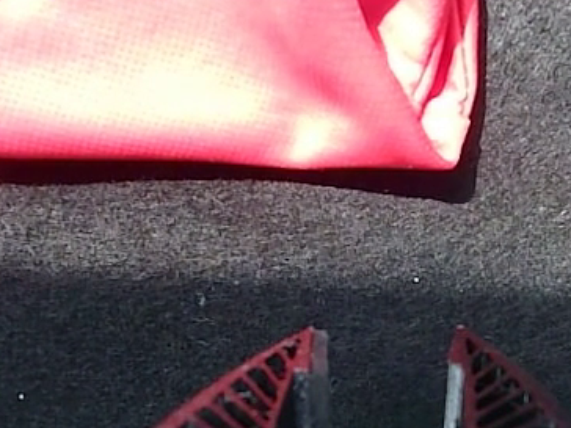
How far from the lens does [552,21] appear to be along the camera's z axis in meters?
0.17

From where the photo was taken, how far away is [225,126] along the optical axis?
0.16 metres

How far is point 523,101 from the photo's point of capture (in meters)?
0.17

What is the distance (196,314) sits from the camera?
0.19m

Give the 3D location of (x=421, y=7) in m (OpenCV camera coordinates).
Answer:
(0.027, -0.042, 0.143)

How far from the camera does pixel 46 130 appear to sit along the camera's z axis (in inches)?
6.35

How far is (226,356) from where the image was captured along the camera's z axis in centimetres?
19.1

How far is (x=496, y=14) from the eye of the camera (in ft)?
0.54

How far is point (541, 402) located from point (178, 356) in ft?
0.36

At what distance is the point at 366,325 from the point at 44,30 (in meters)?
0.10

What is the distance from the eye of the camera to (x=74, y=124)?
161mm

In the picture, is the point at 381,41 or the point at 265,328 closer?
the point at 381,41

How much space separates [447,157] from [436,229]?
25mm

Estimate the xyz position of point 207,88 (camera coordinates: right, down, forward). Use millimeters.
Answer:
(-17, -27, 158)

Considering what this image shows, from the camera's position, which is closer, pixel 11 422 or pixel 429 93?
pixel 429 93

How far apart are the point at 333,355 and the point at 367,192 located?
45mm

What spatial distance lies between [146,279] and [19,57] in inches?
2.44

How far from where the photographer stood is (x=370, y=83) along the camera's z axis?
15.0cm

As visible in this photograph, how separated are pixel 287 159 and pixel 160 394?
0.249 feet

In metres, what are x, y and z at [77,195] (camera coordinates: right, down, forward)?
(-0.052, -0.005, 0.184)

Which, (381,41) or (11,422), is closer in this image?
(381,41)
